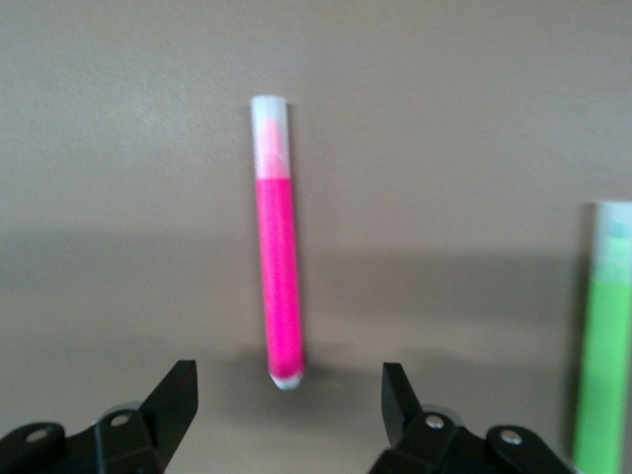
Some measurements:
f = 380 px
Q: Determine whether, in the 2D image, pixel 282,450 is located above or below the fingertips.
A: below
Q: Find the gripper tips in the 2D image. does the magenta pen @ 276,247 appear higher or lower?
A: higher
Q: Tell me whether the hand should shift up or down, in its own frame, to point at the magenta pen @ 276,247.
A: up
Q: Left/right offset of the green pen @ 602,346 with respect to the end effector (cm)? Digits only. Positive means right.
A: +13.8
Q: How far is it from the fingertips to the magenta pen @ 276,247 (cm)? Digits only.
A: 5.7
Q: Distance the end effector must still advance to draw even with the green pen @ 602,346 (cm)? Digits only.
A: 0.6
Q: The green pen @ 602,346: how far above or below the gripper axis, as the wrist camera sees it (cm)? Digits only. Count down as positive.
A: -1.1
